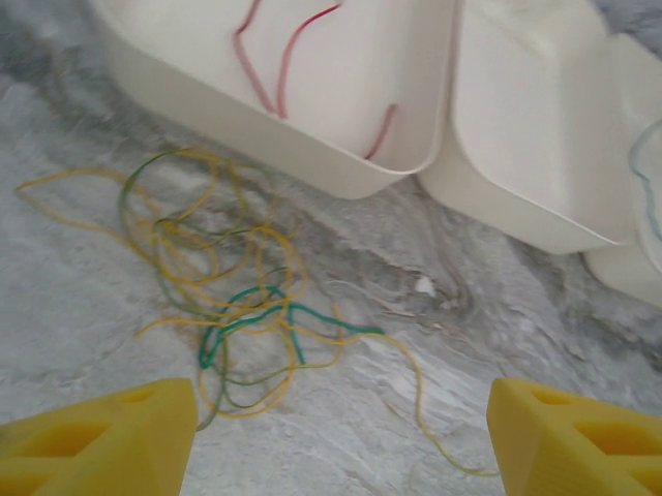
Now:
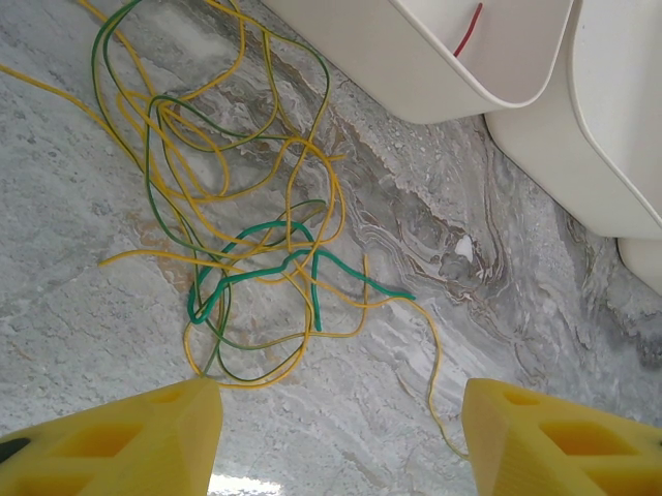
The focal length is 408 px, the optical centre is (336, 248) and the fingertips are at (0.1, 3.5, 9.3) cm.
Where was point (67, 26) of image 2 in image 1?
[104, 190]
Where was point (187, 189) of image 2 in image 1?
[189, 277]
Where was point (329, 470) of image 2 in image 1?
[335, 487]
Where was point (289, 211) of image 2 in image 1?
[263, 278]
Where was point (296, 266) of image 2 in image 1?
[276, 318]
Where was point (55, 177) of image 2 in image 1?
[102, 283]
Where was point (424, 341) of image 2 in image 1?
[403, 368]
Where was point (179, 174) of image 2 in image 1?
[182, 267]
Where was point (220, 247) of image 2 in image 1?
[218, 311]
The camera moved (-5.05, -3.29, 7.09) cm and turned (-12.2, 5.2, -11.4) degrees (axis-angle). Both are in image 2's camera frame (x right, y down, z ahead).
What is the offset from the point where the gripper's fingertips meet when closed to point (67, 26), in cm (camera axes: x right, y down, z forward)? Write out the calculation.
Match in image 1: (104, 190)
Lens distortion: small
Without the rotation = (104, 190) rotated by (12.2, -5.2, 11.4) degrees = (61, 35)
Parallax in y = 35 − 26 = 9 px, too small to triangulate
Depth ≈ 16.7 cm
Right of the camera ≈ -11.2 cm
Down from the camera ≈ -9.3 cm
Offset = (right, down, depth) − fingertips = (-11.2, -9.3, 16.7) − (0.1, 3.5, 9.3) = (-11.3, -12.8, 7.4) cm
Between the fingers? no
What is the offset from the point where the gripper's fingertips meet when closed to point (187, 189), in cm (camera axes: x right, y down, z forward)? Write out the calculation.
Match in image 1: (189, 277)
Lens distortion: small
Without the rotation = (189, 277) rotated by (12.2, -5.2, 11.4) degrees = (149, 154)
Parallax in x = 149 − 187 = -38 px
Pixels from centre = 149 − 336 = -187 px
Depth = (focal length × move right − pixels from centre × move ahead) / parallax = (408 × (-5.05) − (-187) × 7.09) / (-38) = (-2060.4 − (-1325.83)) / (-38) = -734.57 / (-38) = 19.3 cm
Right of the camera = (x − centre x) × depth / focal length = (187 − 336) × 19.3 / 408 = -7.0 cm
Down from the camera = (y − centre y) × depth / focal length = (189 − 248) × 19.3 / 408 = -2.8 cm
Offset = (right, down, depth) − fingertips = (-7.0, -2.8, 19.3) − (0.1, 3.5, 9.3) = (-7.1, -6.3, 10.0) cm
Between the fingers? no
